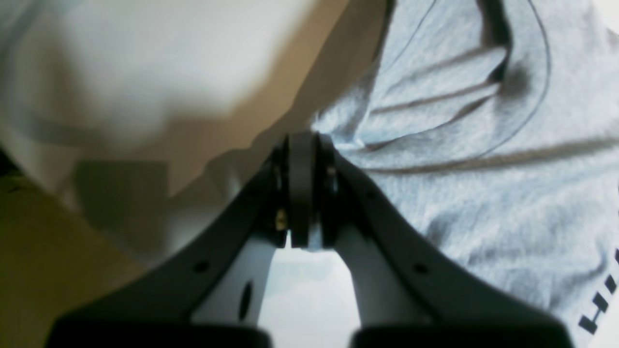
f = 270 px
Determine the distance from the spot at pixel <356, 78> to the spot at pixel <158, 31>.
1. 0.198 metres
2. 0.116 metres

2. 0.116 metres

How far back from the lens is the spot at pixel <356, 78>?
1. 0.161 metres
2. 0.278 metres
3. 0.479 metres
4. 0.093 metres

1. 0.161 metres

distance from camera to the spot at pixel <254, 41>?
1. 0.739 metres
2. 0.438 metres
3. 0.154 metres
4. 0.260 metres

3. 0.154 metres

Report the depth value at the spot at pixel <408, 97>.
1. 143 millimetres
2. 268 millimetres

1. 143 millimetres

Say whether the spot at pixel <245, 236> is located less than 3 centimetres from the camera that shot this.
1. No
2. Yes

1. No

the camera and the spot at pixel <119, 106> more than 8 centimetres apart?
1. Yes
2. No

1. Yes

